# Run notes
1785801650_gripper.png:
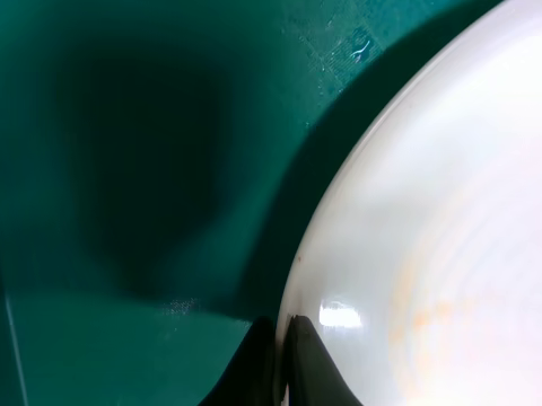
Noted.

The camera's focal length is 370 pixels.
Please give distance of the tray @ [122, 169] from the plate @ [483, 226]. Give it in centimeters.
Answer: 9.7
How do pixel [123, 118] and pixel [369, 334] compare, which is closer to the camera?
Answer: pixel [123, 118]
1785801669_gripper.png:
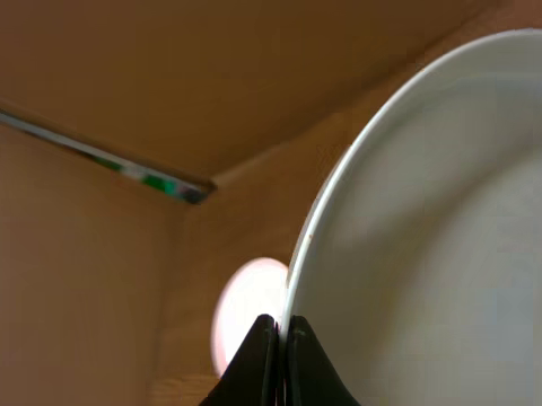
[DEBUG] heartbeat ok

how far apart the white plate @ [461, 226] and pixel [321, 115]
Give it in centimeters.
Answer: 52.4
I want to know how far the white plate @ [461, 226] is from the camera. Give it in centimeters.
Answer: 13.7
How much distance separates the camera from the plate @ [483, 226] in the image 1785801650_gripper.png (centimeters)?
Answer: 10.1
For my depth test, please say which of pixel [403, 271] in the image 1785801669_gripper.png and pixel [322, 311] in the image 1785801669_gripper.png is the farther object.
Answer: pixel [403, 271] in the image 1785801669_gripper.png
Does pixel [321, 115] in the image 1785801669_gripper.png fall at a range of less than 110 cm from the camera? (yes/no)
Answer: Yes.
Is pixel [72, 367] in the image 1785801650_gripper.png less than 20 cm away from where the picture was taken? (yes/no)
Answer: Yes.
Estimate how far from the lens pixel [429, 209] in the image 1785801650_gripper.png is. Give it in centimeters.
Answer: 9.8
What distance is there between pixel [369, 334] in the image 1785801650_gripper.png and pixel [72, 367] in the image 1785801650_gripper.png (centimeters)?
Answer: 8.5
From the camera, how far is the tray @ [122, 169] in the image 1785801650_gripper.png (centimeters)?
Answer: 8.7
